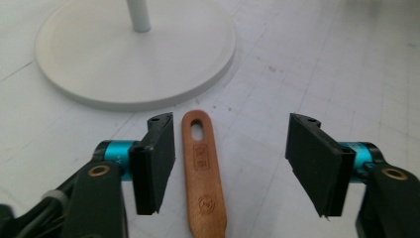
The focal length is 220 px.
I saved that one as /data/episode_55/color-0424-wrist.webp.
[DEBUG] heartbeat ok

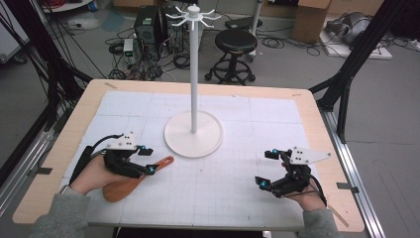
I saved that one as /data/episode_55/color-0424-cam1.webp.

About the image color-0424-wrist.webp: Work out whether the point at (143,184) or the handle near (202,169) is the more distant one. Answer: The handle near (202,169)
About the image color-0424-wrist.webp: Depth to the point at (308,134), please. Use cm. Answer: 8.8 centimetres
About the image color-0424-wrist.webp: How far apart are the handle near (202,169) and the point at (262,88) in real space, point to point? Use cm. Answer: 10.5 centimetres
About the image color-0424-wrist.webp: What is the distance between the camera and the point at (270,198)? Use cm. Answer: 15.4 centimetres
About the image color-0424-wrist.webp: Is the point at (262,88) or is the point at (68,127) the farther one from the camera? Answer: The point at (262,88)
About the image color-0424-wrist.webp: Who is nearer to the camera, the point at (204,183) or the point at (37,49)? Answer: The point at (204,183)
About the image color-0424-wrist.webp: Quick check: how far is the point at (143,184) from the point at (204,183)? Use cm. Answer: 8.0 centimetres
